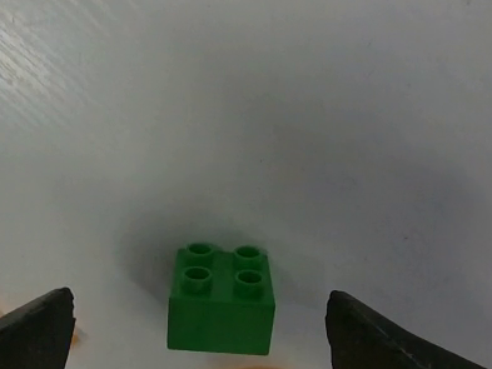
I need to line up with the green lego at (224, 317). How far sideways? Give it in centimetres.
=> It comes to 0.8cm right.
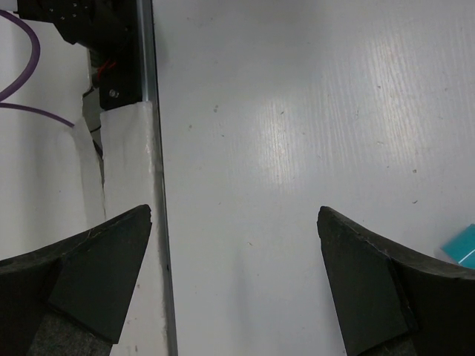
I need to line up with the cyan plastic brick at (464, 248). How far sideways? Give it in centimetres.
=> It comes to 17.4cm right.
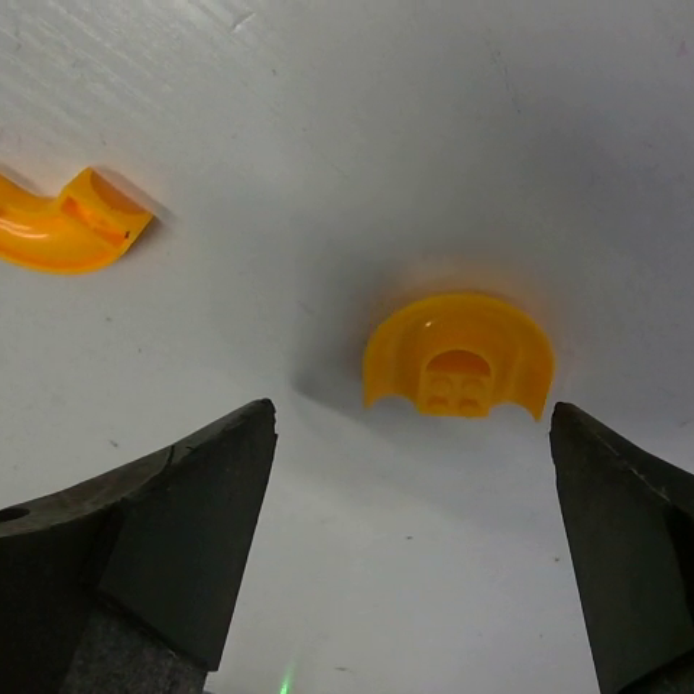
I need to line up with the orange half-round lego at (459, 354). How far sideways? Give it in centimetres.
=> It comes to 1.2cm right.
